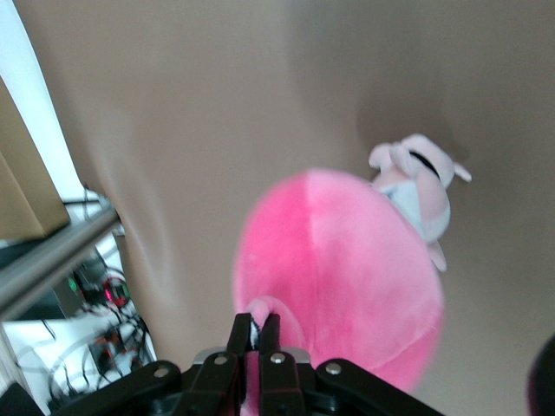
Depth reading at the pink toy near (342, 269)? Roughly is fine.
18 centimeters
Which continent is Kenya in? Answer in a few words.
Kenya is in Africa
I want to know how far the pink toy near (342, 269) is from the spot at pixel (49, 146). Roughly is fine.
62 centimeters
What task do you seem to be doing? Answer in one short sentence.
I seem to be picking up a soft pink plush object with my gripper.
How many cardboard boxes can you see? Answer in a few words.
Just one
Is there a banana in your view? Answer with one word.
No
